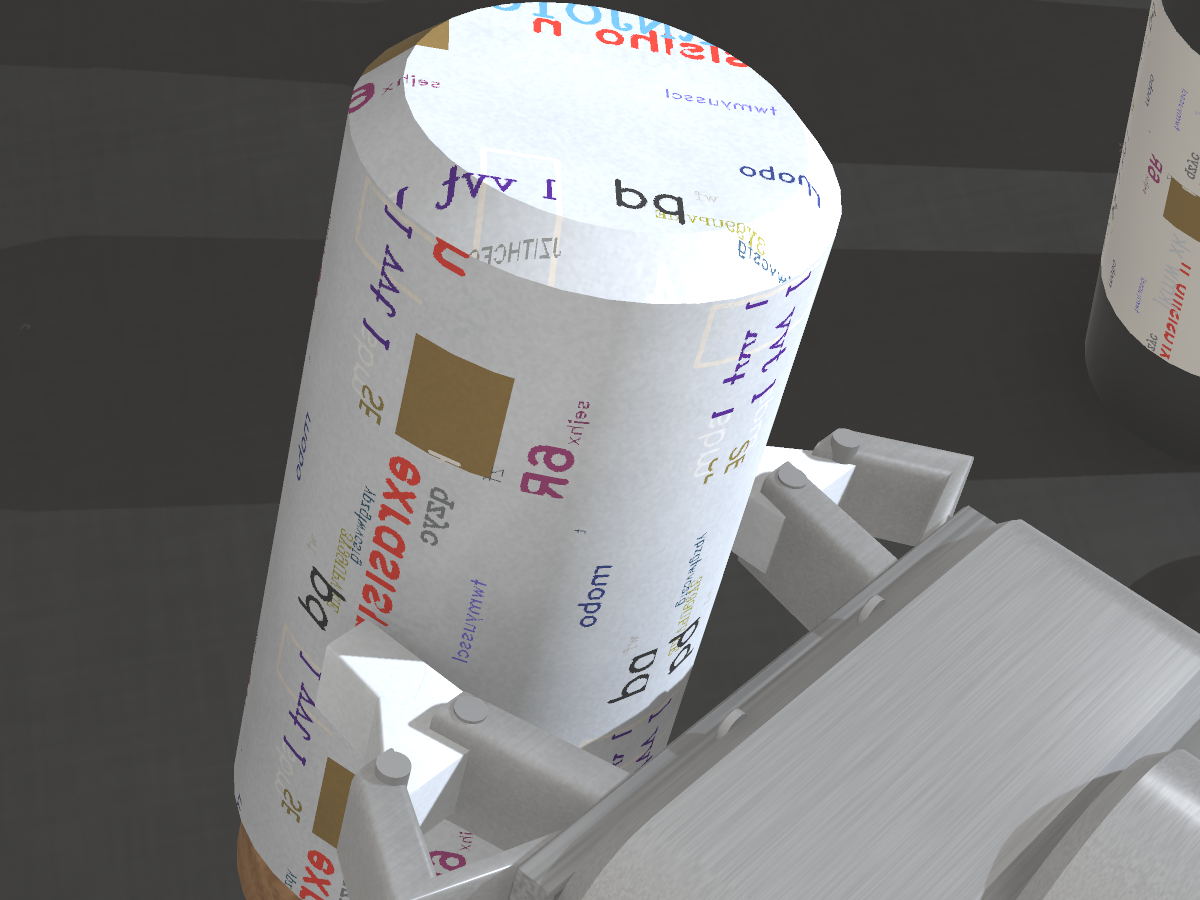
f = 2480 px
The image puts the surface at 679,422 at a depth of 31.1 cm.
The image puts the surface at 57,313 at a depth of 81.0 cm.
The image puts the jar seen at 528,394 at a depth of 30.4 cm.
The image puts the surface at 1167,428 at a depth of 75.4 cm.
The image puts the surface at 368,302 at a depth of 31.1 cm.
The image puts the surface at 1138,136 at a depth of 69.6 cm.
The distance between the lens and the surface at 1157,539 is 74.3 cm.
